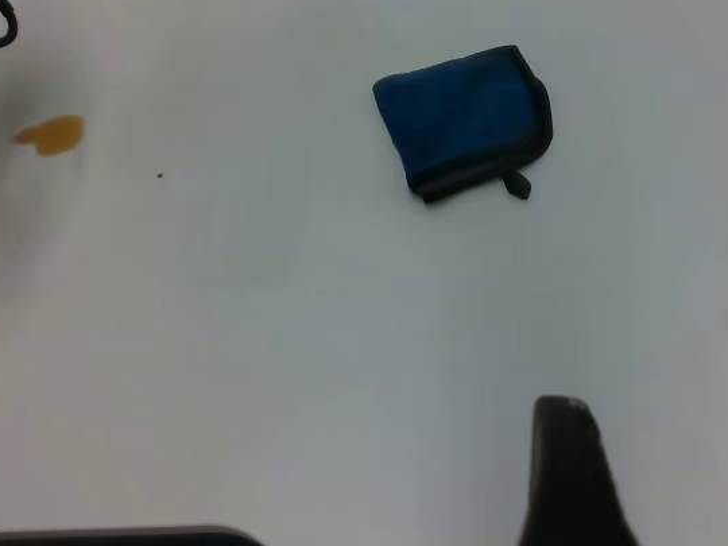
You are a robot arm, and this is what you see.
Question: If the goal is to get the stain nearer the photo's vertical midline, should I tap its right or left side?
Answer: left

Question: From the viewpoint of someone facing the lens, which side is the rag on when compared to the stain, right or left?
Answer: left

